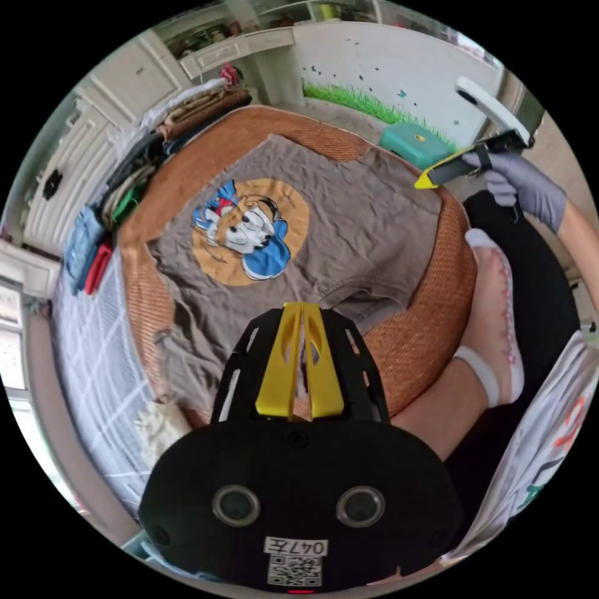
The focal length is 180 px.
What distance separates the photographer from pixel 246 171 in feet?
1.78

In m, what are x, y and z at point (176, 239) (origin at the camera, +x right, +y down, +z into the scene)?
(-0.489, -0.255, 0.560)

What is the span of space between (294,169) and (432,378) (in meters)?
0.76

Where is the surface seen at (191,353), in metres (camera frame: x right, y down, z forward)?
(-0.345, 0.154, 0.479)

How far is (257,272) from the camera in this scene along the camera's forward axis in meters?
0.46

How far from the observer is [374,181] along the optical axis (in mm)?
423

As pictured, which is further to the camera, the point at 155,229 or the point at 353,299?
the point at 155,229

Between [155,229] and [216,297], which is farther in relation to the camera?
[155,229]

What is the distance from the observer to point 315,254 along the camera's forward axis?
427mm

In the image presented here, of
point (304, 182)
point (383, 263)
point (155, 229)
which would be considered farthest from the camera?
point (155, 229)

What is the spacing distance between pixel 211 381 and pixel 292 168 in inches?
29.33

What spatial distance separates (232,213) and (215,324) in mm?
371

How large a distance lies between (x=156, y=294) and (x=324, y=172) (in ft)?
2.47

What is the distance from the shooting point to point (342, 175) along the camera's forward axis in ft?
1.48

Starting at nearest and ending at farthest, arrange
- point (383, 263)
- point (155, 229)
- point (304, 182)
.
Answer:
point (383, 263) → point (304, 182) → point (155, 229)

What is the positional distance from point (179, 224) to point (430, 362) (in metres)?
0.97

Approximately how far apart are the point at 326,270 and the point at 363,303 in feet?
0.39

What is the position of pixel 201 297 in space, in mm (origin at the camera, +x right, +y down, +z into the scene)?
(-311, -21, 499)

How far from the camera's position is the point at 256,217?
0.49m

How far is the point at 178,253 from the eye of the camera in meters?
0.55

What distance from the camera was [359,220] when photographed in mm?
415

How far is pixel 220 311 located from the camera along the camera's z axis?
18.93 inches

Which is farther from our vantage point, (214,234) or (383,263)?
(214,234)
